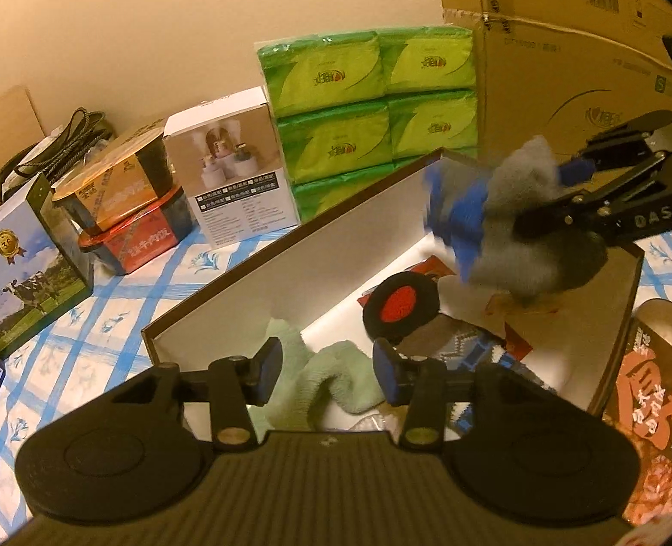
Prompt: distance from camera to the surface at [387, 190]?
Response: ~29.7 cm

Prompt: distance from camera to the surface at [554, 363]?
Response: ~24.7 cm

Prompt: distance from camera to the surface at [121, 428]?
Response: ~5.2 cm

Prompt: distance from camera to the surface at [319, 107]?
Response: ~31.8 cm

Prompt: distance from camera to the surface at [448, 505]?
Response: ~4.0 cm

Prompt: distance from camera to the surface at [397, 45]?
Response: ~28.9 cm

